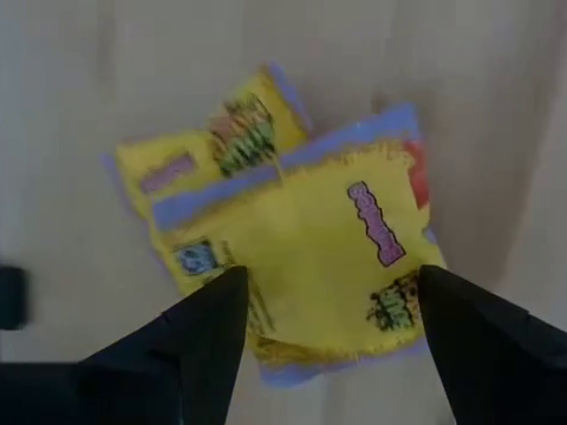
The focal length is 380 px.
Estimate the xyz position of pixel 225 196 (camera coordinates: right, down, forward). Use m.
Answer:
(-0.016, -0.004, 0.108)

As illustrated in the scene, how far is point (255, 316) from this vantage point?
11.0cm

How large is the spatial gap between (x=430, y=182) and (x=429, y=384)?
7.0 cm

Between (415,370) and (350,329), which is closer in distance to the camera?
(350,329)

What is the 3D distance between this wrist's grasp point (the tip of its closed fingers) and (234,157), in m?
0.044

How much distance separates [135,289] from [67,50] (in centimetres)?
9.0

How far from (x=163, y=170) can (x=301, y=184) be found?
0.143 feet

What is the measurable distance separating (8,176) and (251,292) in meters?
0.114

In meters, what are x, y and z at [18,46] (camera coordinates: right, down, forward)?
(-0.096, -0.060, 0.140)

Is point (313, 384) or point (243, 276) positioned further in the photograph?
point (313, 384)

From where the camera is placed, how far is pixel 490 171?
0.372 feet

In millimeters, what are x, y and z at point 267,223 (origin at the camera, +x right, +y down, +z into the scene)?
(-4, 3, 104)

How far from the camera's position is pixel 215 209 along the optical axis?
10.8 cm

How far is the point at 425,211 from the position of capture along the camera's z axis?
102 mm

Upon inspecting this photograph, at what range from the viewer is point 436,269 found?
0.320 feet

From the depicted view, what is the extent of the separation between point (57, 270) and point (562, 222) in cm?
18.0

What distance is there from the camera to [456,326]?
81 mm

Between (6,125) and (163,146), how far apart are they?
7.7cm

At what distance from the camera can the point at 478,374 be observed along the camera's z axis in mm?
74

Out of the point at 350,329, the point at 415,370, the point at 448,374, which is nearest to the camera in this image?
the point at 448,374

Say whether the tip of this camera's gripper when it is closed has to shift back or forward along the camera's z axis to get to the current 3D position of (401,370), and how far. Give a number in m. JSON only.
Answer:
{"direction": "forward", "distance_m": 0.023}

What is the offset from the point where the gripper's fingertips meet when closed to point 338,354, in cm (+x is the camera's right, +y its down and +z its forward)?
(0.4, 2.2, 0.1)

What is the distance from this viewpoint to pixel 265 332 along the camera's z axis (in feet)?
0.363

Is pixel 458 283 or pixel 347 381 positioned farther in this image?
pixel 347 381

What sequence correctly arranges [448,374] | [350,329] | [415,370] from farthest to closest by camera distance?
1. [415,370]
2. [350,329]
3. [448,374]

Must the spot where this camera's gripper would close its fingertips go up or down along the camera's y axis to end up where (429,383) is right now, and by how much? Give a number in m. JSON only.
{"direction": "down", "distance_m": 0.039}

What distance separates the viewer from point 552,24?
0.338ft
